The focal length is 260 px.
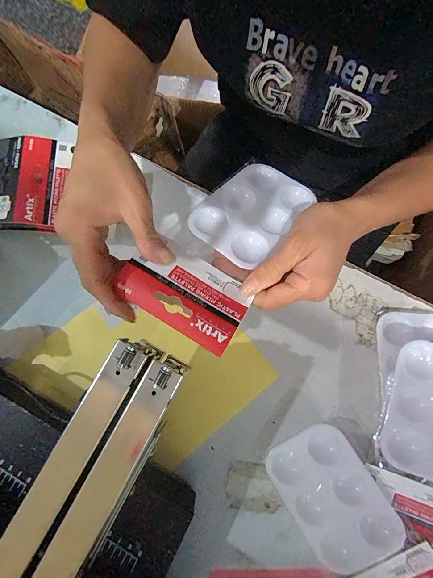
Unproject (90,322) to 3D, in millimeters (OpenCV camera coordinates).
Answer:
(-148, 39, 302)

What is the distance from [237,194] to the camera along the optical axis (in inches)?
10.06

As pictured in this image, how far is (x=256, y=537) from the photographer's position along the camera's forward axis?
0.254m

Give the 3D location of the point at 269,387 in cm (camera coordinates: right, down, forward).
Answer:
(5.9, 11.0, 28.8)

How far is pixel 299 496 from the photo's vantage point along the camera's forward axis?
25.2cm

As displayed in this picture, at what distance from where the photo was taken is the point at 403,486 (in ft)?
0.795

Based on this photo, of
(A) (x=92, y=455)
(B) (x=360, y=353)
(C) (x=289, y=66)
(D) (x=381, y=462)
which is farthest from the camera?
(B) (x=360, y=353)

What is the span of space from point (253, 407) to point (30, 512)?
0.199m

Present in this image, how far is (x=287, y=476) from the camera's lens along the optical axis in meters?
0.257

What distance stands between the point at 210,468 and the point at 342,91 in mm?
371

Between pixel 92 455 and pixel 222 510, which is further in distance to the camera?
pixel 222 510

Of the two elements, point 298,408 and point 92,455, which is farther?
point 298,408

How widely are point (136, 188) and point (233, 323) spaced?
0.120 meters

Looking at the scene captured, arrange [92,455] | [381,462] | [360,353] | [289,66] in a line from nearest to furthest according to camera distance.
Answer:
[92,455]
[289,66]
[381,462]
[360,353]

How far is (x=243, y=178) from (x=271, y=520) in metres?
0.345

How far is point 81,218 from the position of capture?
6.82 inches

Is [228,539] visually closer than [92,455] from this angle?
No

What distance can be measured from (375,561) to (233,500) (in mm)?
134

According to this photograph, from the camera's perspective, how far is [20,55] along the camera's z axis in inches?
24.18

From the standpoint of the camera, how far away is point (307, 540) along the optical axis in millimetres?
248

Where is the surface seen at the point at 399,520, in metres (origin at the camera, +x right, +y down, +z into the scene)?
(0.166, 0.210, 0.234)

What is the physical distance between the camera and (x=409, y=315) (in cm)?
29.6

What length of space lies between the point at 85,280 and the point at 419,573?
37.2cm
